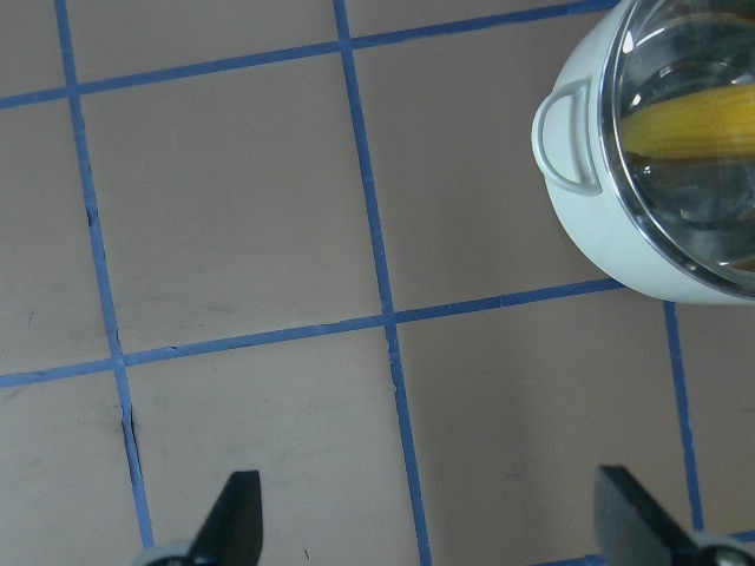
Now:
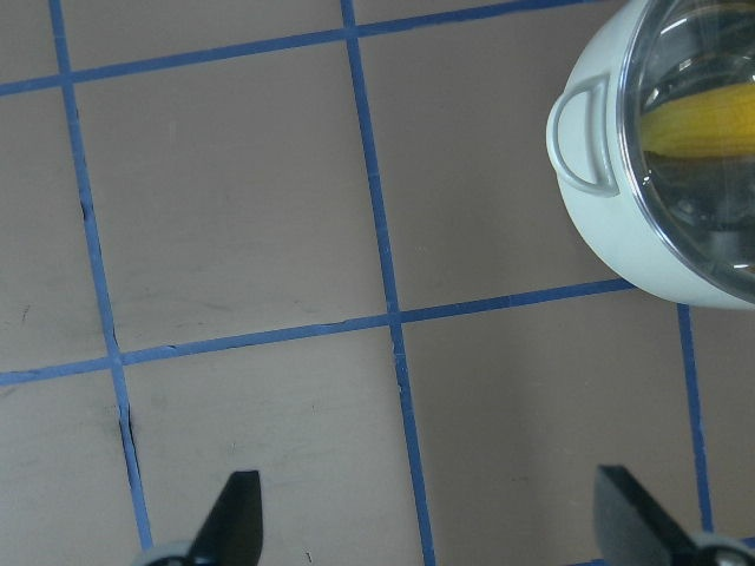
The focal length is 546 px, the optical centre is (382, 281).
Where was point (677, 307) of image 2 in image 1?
[664, 304]
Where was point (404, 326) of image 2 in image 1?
[398, 326]
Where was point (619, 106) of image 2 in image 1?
[599, 109]
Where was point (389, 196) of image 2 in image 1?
[384, 200]
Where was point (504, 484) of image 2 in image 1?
[498, 481]
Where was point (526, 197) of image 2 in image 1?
[516, 200]
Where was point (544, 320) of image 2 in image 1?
[535, 319]
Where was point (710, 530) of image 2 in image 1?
[701, 526]
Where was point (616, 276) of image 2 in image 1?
[605, 275]
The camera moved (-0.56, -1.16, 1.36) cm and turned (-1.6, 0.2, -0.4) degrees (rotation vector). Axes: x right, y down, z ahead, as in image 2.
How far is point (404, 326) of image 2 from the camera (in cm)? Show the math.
Same point in image 1: (398, 326)
Lens distortion: small
With the camera's turn undone = (398, 326) rotated by (1.6, -0.2, 0.4) degrees = (396, 311)
Shift in y = 311 - 326 = -15 px
Pixels from centre = 311 - 281 = 30 px
Depth = (focal length · move down - pixels from centre · move ahead) / shift = (546 · (-1.16) - 30 · 1.36) / (-15) = (-633.36 - 40.8) / (-15) = -674.16 / (-15) = 44.9 cm
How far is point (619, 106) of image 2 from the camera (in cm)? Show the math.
Same point in image 1: (599, 109)
Lens distortion: small
With the camera's turn undone = (599, 109) rotated by (1.6, -0.2, 0.4) degrees = (600, 94)
Shift in x = 600 - 619 = -19 px
Pixels from centre = 600 - 382 = 218 px
Depth = (focal length · move right - pixels from centre · move ahead) / shift = (546 · (-0.56) - 218 · 1.36) / (-19) = (-305.76 - 296.48) / (-19) = -602.24 / (-19) = 31.7 cm
